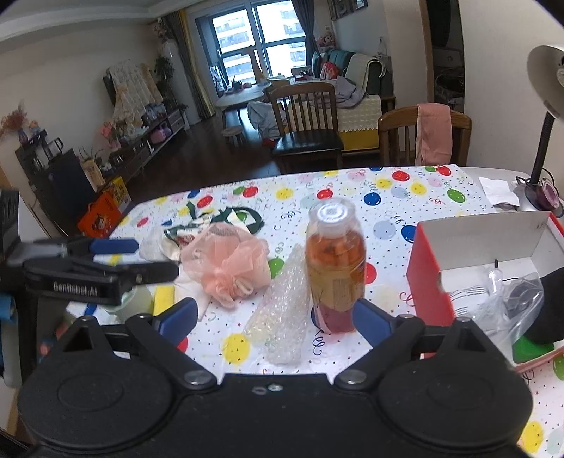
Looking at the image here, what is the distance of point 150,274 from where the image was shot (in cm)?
18.8

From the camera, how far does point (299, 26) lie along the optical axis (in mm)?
3510

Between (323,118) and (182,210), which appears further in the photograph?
(323,118)

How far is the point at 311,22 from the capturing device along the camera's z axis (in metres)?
3.38

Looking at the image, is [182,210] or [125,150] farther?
[125,150]

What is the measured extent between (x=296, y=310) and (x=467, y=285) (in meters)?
0.28

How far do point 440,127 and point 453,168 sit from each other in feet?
1.53

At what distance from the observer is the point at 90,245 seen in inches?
9.08

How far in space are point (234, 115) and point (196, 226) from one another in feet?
11.12

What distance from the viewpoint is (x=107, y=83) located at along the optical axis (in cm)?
252.6

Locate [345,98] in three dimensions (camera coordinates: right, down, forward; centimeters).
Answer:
(49.9, -102.6, 166.2)

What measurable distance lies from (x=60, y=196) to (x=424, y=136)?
2.69m

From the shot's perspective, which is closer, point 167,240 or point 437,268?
point 437,268

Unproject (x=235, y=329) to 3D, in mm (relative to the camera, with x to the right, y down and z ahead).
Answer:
(-64, 136, 386)

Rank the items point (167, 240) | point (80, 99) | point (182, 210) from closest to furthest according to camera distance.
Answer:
point (167, 240), point (182, 210), point (80, 99)

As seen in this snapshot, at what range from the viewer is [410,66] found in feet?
4.95

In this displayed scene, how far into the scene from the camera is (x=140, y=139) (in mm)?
3091

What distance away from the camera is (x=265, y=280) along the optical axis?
400mm

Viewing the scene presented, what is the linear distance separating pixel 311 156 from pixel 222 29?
4141 millimetres

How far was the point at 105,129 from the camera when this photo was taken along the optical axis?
8.509 ft

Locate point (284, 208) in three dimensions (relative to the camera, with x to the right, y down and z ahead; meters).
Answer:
(0.016, -0.072, 0.584)

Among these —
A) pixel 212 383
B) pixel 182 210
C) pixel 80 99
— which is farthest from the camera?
pixel 80 99

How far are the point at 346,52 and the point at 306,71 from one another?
163.1 cm
